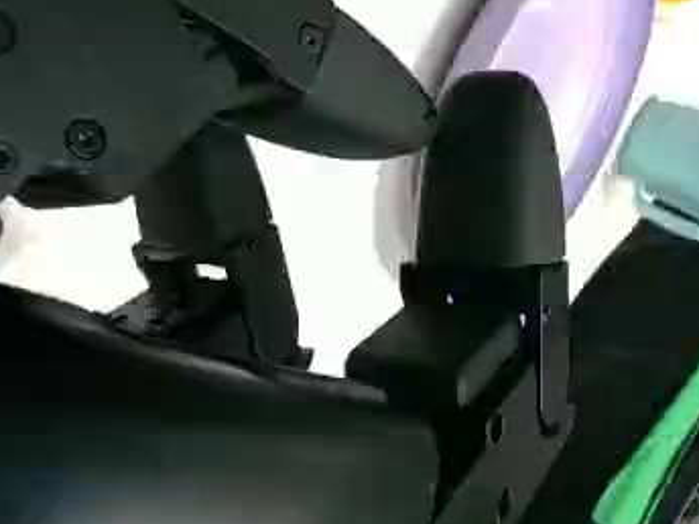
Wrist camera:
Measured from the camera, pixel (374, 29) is 27 centimeters away.
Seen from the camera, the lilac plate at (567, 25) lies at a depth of 38 centimeters.
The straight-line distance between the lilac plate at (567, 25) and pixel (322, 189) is 17 centimeters.
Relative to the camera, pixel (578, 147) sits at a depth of 44 centimeters.
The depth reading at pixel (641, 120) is 56 centimeters.
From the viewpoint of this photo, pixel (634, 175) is 56 centimeters away.
